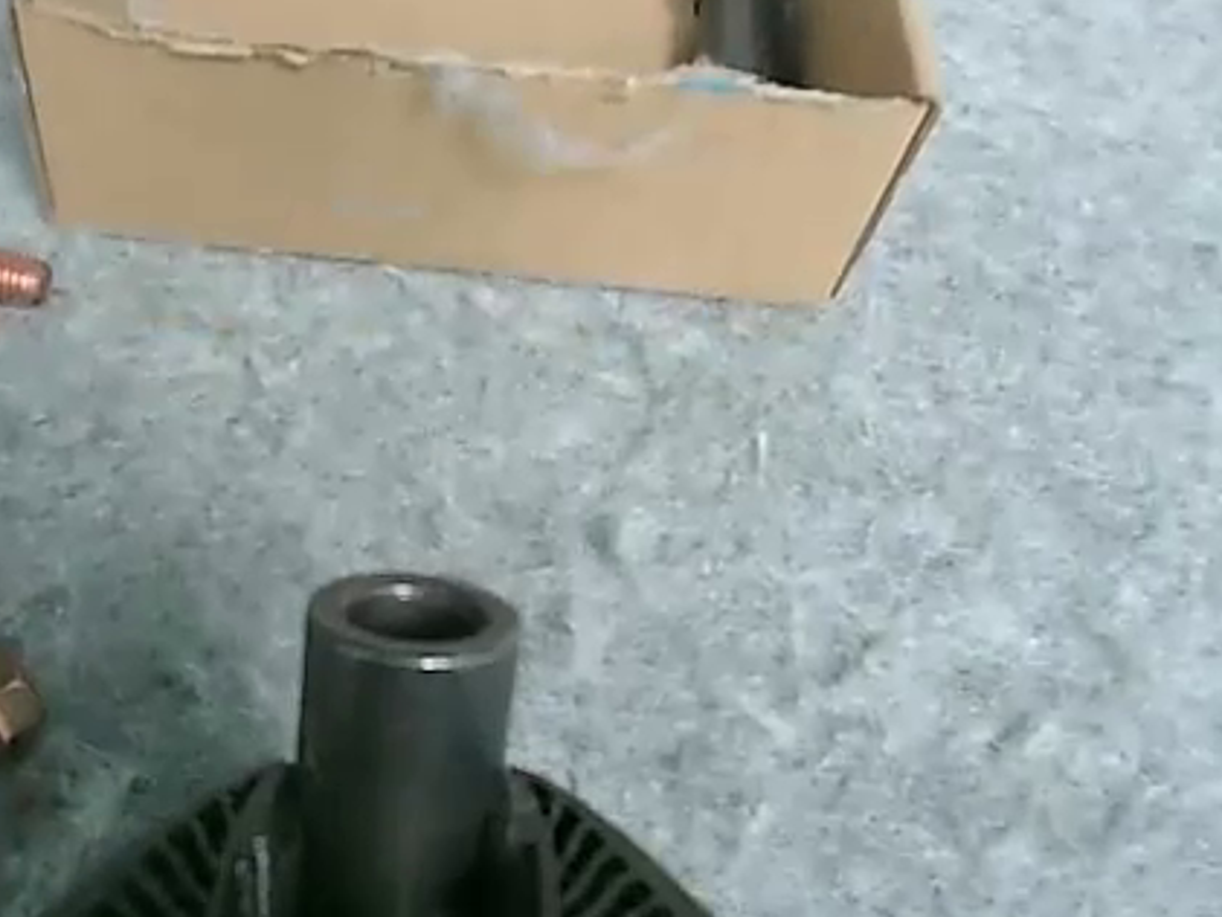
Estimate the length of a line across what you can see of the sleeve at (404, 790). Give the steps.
True span ≈ 1.9 cm
Endpoints: (305, 782), (502, 799)
Apparent span = √((502 - 305)² + (799 - 782)²) = 198 px
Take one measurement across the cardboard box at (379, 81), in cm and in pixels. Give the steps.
True span ≈ 15.4 cm
Endpoints: (24, 81), (933, 81)
Apparent span = 933 - 24 = 909 px
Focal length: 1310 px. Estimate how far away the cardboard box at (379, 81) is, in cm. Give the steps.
Depth = focal length × true span / apparent span = 1310 × 15.4 / 909 = 22.2 cm
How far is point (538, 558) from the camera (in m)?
0.224
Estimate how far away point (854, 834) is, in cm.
20.3
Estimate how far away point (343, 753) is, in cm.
11.8
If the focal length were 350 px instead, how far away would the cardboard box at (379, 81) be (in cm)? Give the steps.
Depth = focal length × true span / apparent span = 350 × 15.4 / 909 = 5.9 cm
